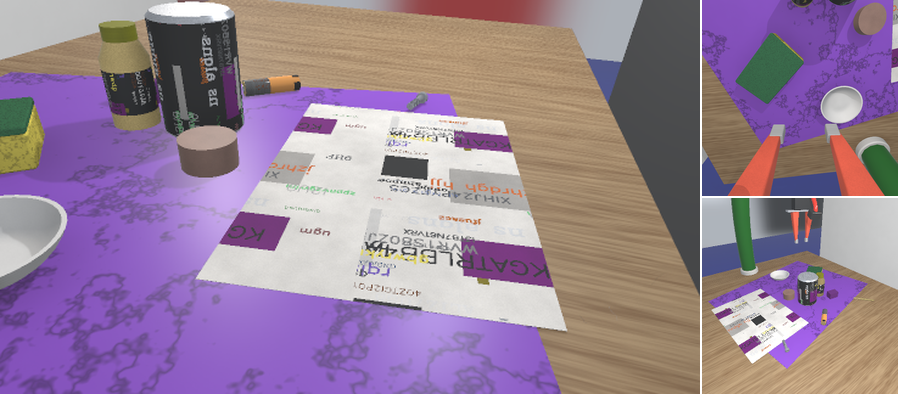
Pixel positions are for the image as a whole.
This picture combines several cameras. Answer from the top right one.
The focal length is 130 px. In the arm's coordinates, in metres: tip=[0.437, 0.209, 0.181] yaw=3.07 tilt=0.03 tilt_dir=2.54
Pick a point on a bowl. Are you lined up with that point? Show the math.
Bowl: pixel (841, 104)
Spot straight below the gripper: (802, 76)
Offset right in the image ≈ 0.091 m
Offset up in the image ≈ -0.069 m
Image right, in the arm's axes = (cos(yaw), sin(yaw)) = (cos(3.07), sin(3.07)) = (-0.997, 0.072)
Image up, in the arm's axes = (-sin(yaw), cos(yaw)) = (-0.072, -0.997)
Move = offset right · image right + offset up · image up = 0.091 · (-0.997, 0.072) + (-0.069) · (-0.072, -0.997) = (-0.086, 0.075) m
Target = tip + move = (0.437, 0.209) + (-0.086, 0.075) = (0.351, 0.284) m
Length of the move = √((-0.086)² + 0.075²) = 0.114 m
Lined up (within 0.02 m)? 0.114 ≥ 0.02, so no
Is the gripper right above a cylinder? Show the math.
Cylinder: pixel (870, 19)
Spot straight below the gripper: (802, 76)
Offset right in the image ≈ 0.115 m
Offset up in the image ≈ 0.103 m
Image right, in the arm's axes = (cos(yaw), sin(yaw)) = (cos(3.07), sin(3.07)) = (-0.997, 0.072)
Image up, in the arm's axes = (-sin(yaw), cos(yaw)) = (-0.072, -0.997)
Move = offset right · image right + offset up · image up = 0.115 · (-0.997, 0.072) + 0.103 · (-0.072, -0.997) = (-0.122, -0.094) m
Target = tip + move = (0.437, 0.209) + (-0.122, -0.094) = (0.315, 0.115) m
Length of the move = √((-0.122)² + (-0.094)²) = 0.154 m
Lined up (within 0.02 m)? 0.154 ≥ 0.02, so no
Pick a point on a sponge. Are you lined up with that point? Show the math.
Sponge: pixel (770, 68)
Spot straight below the gripper: (802, 76)
Offset right in the image ≈ -0.059 m
Offset up in the image ≈ 0.024 m
Image right, in the arm's axes = (cos(yaw), sin(yaw)) = (cos(3.07), sin(3.07)) = (-0.997, 0.072)
Image up, in the arm's axes = (-sin(yaw), cos(yaw)) = (-0.072, -0.997)
Move = offset right · image right + offset up · image up = -0.059 · (-0.997, 0.072) + 0.024 · (-0.072, -0.997) = (0.057, -0.028) m
Target = tip + move = (0.437, 0.209) + (0.057, -0.028) = (0.494, 0.181) m
Length of the move = √(0.057² + (-0.028)²) = 0.064 m
Lined up (within 0.02 m)? 0.064 ≥ 0.02, so no
